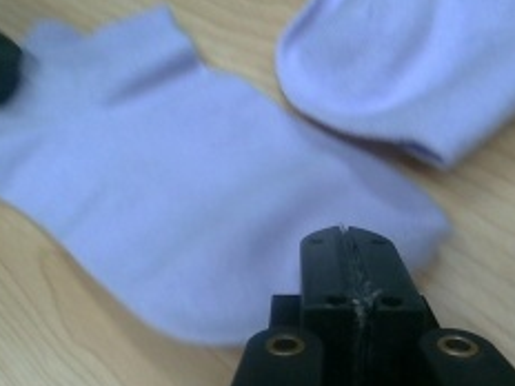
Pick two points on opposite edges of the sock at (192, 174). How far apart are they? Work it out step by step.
True size ≈ 8.1 cm
Opposite edges: (112, 289), (253, 90)
Apparent size = √((253 - 112)² + (289 - 90)²) = 244 px
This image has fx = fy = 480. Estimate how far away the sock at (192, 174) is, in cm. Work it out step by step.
Depth = focal length · true size / apparent size = 480 · 8.1 / 244 = 15.9 cm
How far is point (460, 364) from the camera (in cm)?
6.7
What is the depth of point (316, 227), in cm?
13.3
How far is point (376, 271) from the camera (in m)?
0.088
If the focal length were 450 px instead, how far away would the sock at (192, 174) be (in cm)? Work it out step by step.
Depth = focal length · true size / apparent size = 450 · 8.1 / 244 = 14.9 cm
